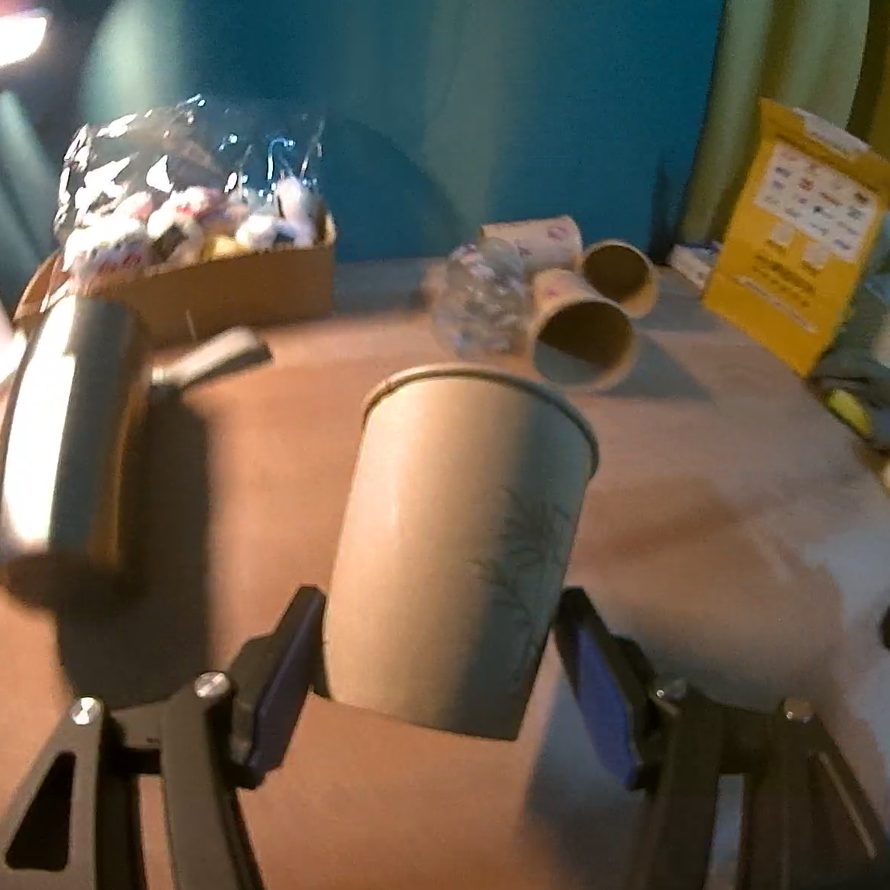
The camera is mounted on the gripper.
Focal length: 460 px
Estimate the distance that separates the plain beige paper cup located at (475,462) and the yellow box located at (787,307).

~0.452 m

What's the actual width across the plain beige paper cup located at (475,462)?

Close to 0.053 m.

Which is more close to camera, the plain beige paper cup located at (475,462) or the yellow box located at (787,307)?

Should be the plain beige paper cup.

